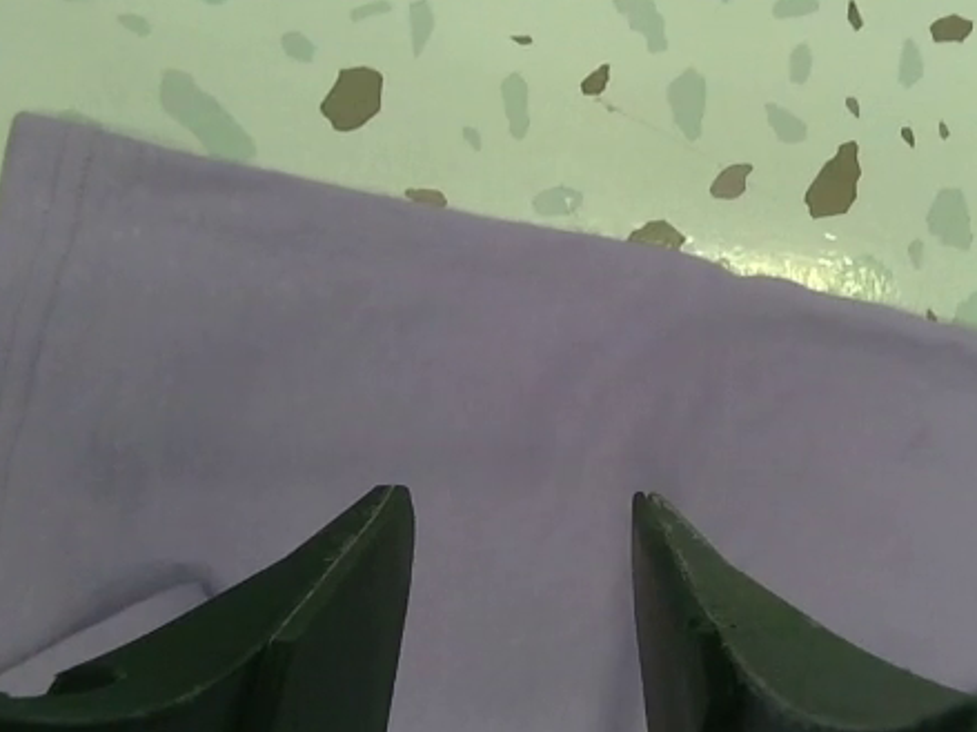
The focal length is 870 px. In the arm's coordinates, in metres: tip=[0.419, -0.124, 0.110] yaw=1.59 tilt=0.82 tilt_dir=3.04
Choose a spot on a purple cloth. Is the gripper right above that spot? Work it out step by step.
Purple cloth: at (210, 348)
Going straight down, the gripper lands at: (487, 443)
Gap right in the image ≈ -0.075 m
Gap up in the image ≈ 0.026 m
Image right, in the arm's axes = (cos(yaw), sin(yaw)) = (cos(1.59), sin(1.59)) = (-0.019, 1.000)
Image up, in the arm's axes = (-sin(yaw), cos(yaw)) = (-1.000, -0.019)
Move = gap right × image right + gap up × image up = -0.075 × (-0.019, 1.000) + 0.026 × (-1.000, -0.019) = (-0.025, -0.075) m
New position = tip + move = (0.419, -0.124) + (-0.025, -0.075) = (0.394, -0.199) m
Distance to move = √((-0.025)² + (-0.075)²) = 0.079 m
Lined up (within 0.02 m)? 0.079 ≥ 0.02, so no
